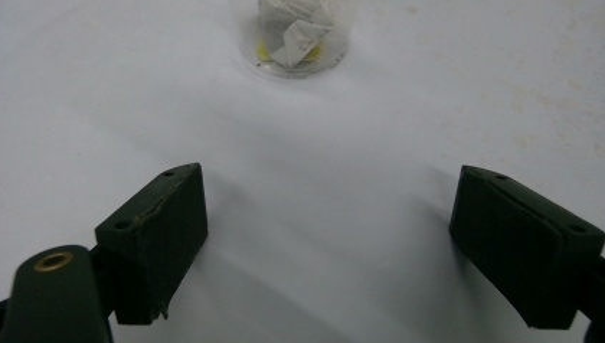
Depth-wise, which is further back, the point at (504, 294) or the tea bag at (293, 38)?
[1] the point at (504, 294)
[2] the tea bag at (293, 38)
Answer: 2
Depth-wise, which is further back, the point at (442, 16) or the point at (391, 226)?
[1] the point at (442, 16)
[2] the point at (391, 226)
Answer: 1
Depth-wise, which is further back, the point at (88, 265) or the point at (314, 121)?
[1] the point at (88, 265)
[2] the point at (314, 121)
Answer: 2
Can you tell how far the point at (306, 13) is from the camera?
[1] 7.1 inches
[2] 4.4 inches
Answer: 2
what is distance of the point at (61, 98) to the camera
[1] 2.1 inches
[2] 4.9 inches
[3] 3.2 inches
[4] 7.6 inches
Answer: 2
